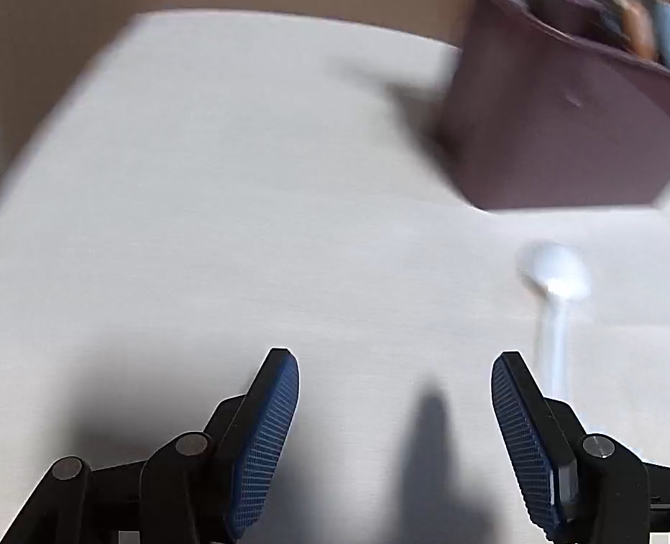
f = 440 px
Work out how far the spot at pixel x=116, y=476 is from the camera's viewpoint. 7.5 cm.
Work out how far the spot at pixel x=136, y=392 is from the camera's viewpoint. 13.7 cm.
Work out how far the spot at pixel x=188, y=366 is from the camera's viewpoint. 14.7 cm.
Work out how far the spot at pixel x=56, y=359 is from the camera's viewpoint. 13.7 cm.
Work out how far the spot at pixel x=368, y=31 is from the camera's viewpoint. 33.5 cm.
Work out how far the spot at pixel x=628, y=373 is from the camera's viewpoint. 16.6 cm.
